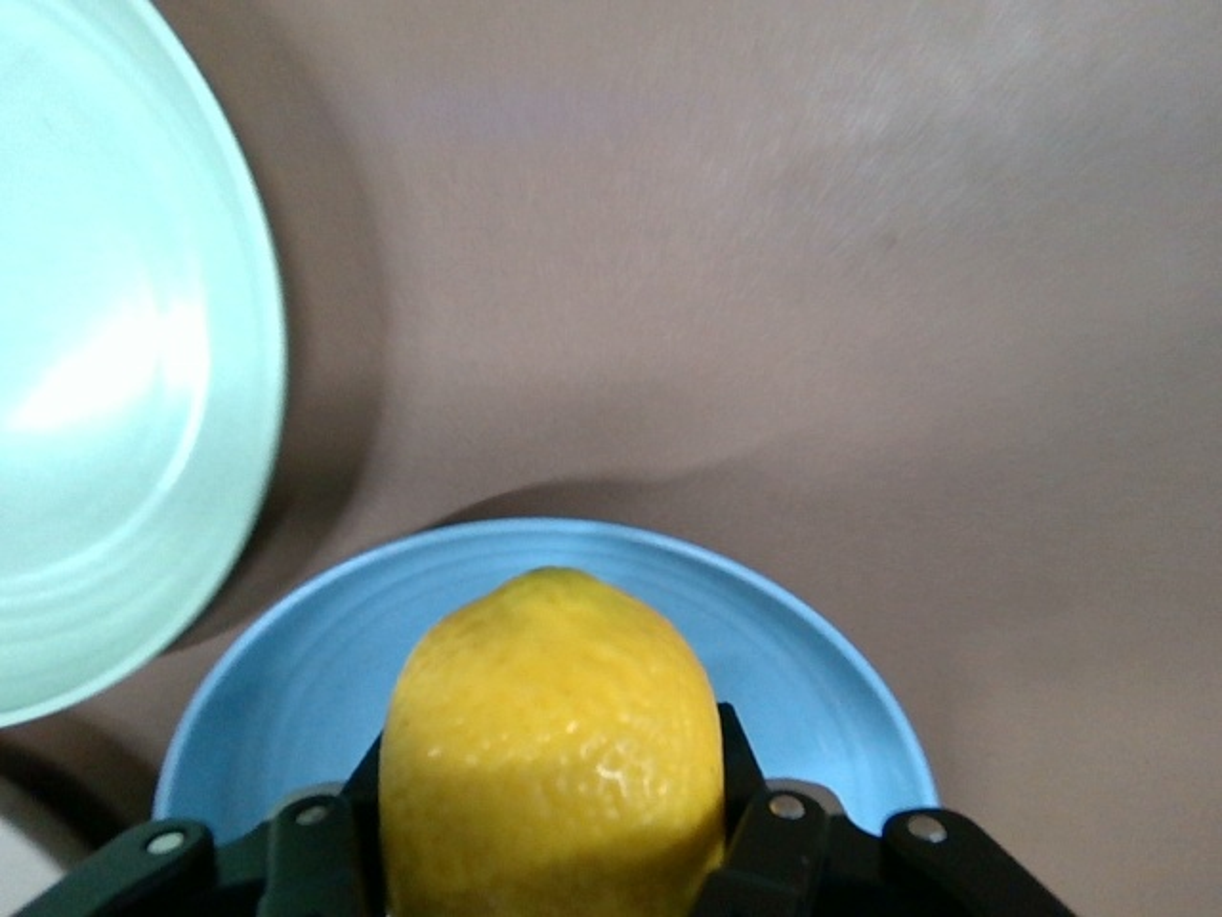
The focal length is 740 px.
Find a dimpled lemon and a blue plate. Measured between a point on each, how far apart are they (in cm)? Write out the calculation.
Dimpled lemon: at (548, 788), depth ~ 10.8 cm
Blue plate: at (287, 715), depth ~ 19.3 cm
Difference in the image plane ~ 7.9 cm
Depth difference = 19.3 - 10.8 = 8.5 cm
Total distance = sqrt(difference in the image plane**2 + depth difference**2) = sqrt(7.9**2 + 8.5**2) = 11.6 cm
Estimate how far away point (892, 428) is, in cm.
18.2
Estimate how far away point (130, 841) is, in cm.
10.2
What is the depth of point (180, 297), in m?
0.177
